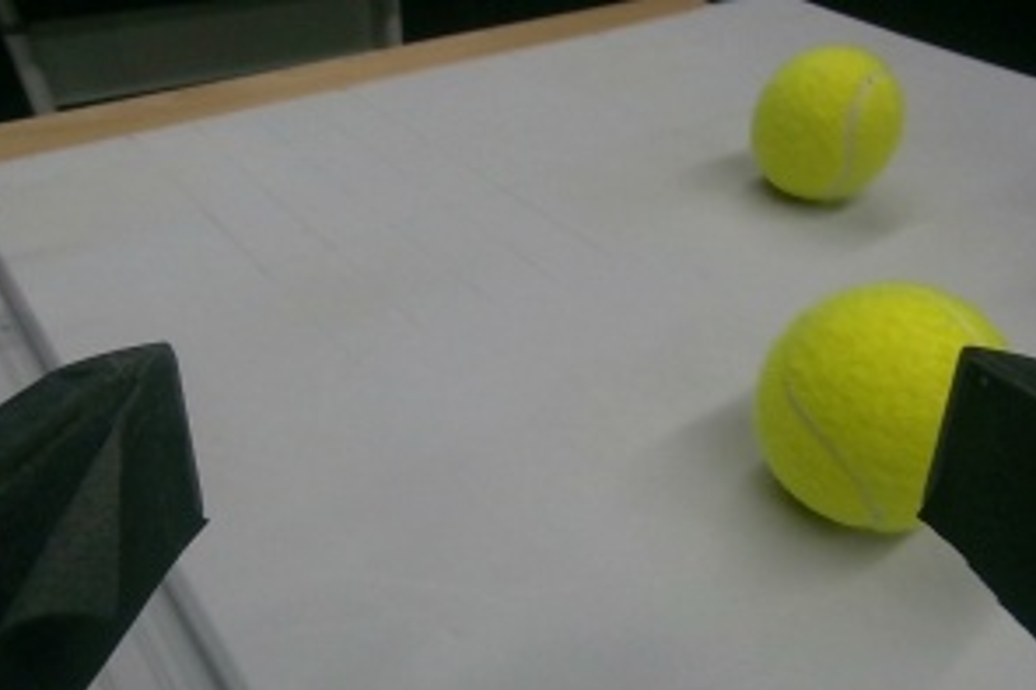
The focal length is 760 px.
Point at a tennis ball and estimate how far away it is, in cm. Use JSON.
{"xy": [859, 362], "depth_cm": 18.9}
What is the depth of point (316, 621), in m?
0.184
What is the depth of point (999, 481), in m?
0.081
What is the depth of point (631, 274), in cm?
31.0
